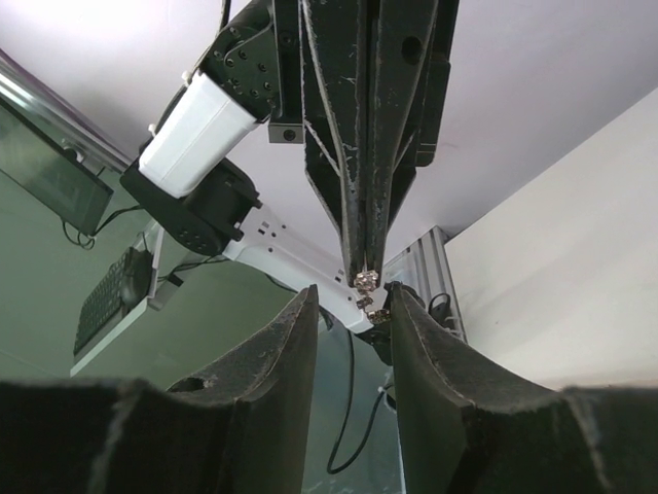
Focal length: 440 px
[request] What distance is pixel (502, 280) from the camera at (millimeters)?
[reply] about 628 millimeters
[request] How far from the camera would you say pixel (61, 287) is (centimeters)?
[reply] about 140.3 centimeters
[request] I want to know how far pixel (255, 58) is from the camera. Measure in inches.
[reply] about 10.7 inches
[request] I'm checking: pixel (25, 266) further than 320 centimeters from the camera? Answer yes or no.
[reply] no
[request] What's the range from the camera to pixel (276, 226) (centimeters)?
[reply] about 52.5 centimeters
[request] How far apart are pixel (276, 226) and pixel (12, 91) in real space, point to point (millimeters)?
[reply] about 543 millimeters
